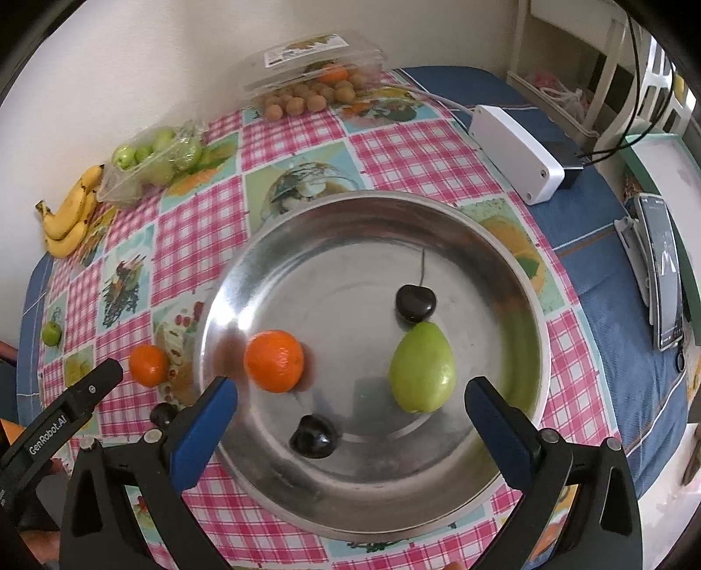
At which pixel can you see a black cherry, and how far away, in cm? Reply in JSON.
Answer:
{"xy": [313, 436], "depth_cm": 14.8}

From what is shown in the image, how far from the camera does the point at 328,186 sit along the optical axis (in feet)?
0.774

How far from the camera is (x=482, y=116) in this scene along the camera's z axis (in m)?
0.206

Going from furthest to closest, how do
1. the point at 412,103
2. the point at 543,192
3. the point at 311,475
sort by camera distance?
the point at 412,103
the point at 543,192
the point at 311,475

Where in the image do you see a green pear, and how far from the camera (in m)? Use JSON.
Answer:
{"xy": [422, 367], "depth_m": 0.141}

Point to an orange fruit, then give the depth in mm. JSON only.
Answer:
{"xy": [274, 361], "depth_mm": 152}

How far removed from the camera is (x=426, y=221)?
185 millimetres

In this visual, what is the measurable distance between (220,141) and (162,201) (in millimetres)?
119

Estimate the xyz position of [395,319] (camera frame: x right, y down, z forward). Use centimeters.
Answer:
(3.3, 1.3, 18.7)

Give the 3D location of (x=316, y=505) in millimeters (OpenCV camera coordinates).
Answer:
(-20, 128, 132)

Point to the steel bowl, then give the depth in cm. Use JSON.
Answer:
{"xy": [437, 211], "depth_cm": 17.6}

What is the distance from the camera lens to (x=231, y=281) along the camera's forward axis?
0.182 metres

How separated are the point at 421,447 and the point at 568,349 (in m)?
0.138

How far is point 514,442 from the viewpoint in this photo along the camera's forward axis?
64 mm

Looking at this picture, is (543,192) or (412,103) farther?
(412,103)

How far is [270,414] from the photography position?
0.569ft

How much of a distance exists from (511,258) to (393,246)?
0.292ft

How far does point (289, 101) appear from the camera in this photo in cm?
27.2

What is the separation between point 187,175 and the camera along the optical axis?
0.283 m

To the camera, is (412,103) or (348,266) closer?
(348,266)

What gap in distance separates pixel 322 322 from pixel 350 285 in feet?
0.113

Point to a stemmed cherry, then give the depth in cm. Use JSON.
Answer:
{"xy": [415, 303], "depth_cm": 16.8}
